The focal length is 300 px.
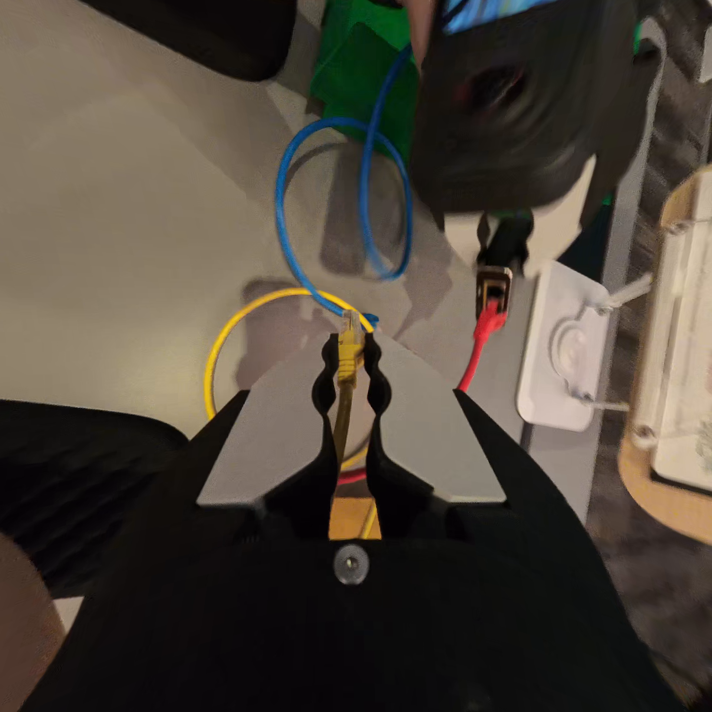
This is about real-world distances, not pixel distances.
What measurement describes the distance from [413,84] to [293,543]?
29.1cm

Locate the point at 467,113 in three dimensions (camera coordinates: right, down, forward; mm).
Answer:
(26, -56, 69)

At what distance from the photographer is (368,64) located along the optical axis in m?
0.211

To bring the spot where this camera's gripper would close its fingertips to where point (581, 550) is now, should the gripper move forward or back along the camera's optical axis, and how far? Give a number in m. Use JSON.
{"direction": "back", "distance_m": 0.090}

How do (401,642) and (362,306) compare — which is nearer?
(401,642)

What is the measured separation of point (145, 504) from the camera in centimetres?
6.4

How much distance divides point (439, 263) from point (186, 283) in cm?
25.8

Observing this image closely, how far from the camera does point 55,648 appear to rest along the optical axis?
173 mm

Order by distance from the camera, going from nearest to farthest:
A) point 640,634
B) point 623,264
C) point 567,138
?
point 567,138, point 623,264, point 640,634

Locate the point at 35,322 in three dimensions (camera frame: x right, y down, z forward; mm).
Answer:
(-222, -23, 207)

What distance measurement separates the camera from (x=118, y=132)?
0.222 metres

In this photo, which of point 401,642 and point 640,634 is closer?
point 401,642

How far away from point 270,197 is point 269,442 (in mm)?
256

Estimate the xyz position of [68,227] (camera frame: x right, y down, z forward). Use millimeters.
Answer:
(-205, -91, 213)

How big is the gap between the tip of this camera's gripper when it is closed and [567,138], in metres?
0.102

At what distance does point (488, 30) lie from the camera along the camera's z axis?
0.067 meters

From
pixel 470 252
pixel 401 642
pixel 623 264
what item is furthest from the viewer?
pixel 623 264

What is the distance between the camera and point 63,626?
0.195m

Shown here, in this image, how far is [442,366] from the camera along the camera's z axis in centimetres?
35.0

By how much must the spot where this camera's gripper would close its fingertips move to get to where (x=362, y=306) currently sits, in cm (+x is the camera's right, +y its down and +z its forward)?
(0.8, -4.4, 16.2)

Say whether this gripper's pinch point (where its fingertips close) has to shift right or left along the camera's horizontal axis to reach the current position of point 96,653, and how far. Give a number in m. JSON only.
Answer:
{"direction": "left", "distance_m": 0.036}

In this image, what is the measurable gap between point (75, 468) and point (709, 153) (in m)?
3.775

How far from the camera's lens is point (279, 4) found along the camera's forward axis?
0.810ft

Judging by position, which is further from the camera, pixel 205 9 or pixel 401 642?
pixel 205 9

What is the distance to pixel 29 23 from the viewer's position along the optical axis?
0.201 metres

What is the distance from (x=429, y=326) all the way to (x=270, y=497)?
301 mm

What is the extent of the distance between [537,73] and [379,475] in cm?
9.4
